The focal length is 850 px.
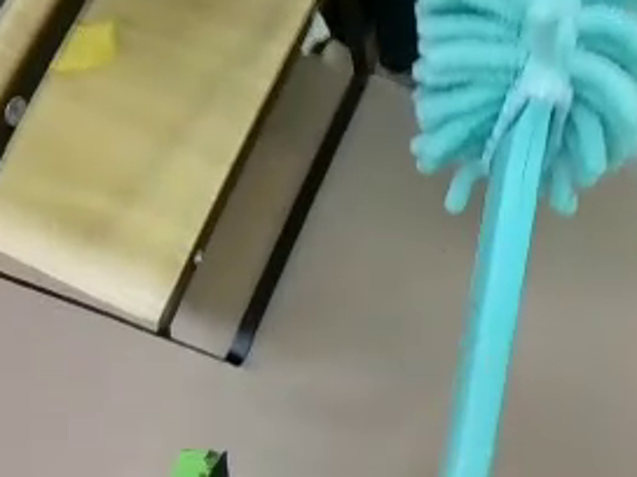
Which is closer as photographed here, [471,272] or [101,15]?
[101,15]

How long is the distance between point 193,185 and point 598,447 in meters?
0.28

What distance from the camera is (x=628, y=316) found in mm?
486

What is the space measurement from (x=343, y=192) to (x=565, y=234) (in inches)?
5.57

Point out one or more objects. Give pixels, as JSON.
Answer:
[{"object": "fluffy teal duster", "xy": [551, 24]}]

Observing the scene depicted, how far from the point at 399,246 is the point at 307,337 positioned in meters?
0.08

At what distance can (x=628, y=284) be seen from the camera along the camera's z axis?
0.49 meters

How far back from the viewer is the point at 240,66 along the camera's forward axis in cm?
38.9

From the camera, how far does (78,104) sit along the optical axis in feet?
1.32

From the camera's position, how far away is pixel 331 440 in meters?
0.51

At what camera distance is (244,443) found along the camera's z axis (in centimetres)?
51.5

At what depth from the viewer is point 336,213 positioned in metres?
0.54

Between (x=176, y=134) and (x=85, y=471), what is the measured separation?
10.25 inches

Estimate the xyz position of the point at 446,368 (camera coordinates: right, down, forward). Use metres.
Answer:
(0.075, 0.078, 0.502)

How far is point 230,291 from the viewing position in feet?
1.76

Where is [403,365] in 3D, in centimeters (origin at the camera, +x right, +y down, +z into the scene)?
(5.0, 7.7, 50.6)

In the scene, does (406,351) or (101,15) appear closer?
(101,15)
